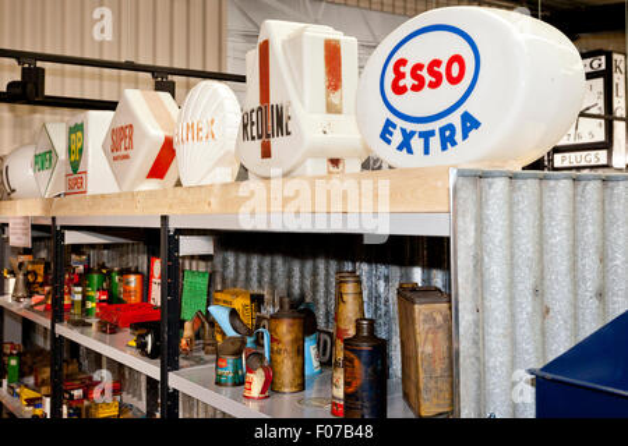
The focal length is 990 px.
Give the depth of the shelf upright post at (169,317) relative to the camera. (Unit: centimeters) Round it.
279 centimeters
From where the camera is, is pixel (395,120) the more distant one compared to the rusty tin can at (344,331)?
No
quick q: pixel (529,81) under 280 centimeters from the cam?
Yes
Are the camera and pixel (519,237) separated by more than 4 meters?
No
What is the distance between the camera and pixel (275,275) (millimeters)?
3034 millimeters
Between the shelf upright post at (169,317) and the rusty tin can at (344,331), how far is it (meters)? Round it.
0.64 meters
